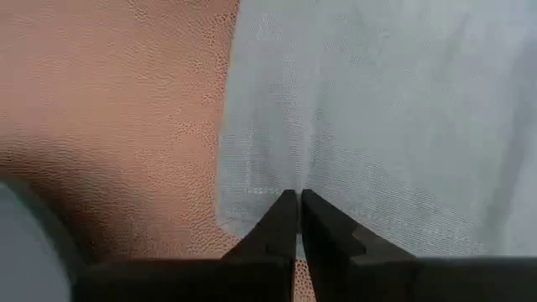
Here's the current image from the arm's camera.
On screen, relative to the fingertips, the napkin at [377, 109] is higher.
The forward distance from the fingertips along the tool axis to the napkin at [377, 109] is 0.02 m.
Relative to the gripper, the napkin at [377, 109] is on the right.
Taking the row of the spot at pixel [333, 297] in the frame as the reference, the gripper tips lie above it.
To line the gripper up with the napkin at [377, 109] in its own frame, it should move 0.04 m right and 0.03 m up.
